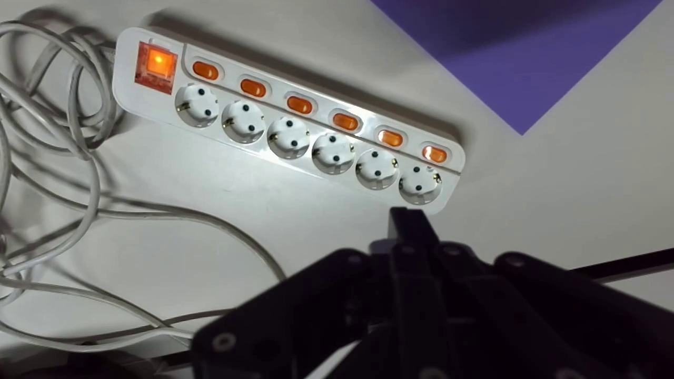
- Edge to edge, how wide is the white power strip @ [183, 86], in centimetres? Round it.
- Approx. 7 cm
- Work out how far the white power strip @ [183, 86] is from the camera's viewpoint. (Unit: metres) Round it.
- Approx. 0.33 m
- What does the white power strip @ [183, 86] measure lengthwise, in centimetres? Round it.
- Approx. 31 cm
